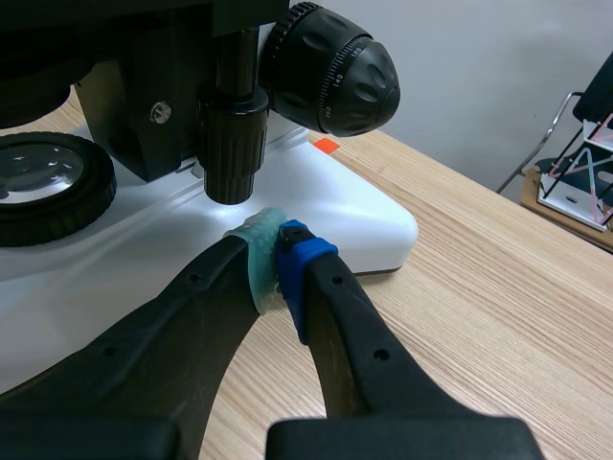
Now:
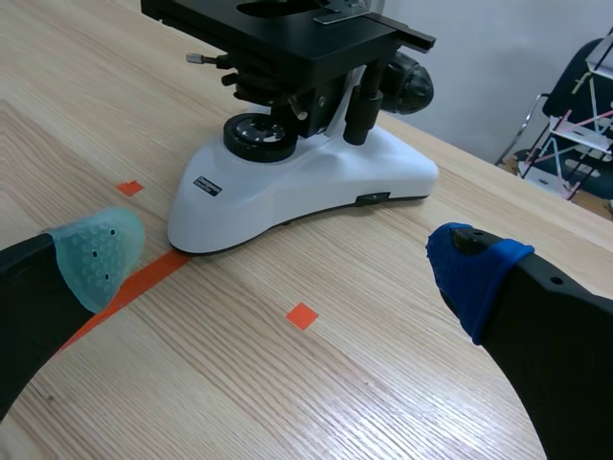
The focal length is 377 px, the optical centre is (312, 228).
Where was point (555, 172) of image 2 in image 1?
[587, 189]
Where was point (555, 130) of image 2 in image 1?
[590, 139]
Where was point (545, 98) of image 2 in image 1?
[577, 97]
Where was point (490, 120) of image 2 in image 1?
[509, 123]
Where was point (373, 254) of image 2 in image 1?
[274, 404]
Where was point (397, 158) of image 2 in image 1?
[341, 210]
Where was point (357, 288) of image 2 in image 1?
out of view
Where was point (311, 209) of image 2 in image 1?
hidden
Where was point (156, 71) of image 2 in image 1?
hidden
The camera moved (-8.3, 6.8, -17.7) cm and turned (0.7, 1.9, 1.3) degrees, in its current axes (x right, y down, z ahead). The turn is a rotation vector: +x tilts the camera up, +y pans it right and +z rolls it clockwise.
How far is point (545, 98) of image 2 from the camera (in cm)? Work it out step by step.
In image 1: (577, 97)
Lens distortion: small
Without the rotation = (577, 97) rotated by (-0.7, -1.9, -1.3) degrees = (555, 99)
Parallax in x = 555 − 545 = 10 px
Pixels from centre = 555 − 312 = 243 px
Depth = (focal length × move right − pixels from centre × move ahead) ÷ parallax = (377 × (-8.3) − 243 × (-17.7)) ÷ 10 = (-3129.1 − (-4301.1)) ÷ 10 = 1172 ÷ 10 = 117.2 cm
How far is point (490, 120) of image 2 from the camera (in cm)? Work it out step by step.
In image 1: (509, 123)
Lens distortion: small
Without the rotation = (509, 123) rotated by (-0.7, -1.9, -1.3) degrees = (490, 125)
Parallax in y = 125 − 120 = 5 px, too small to triangulate
Estimated depth ≈ 134.7 cm
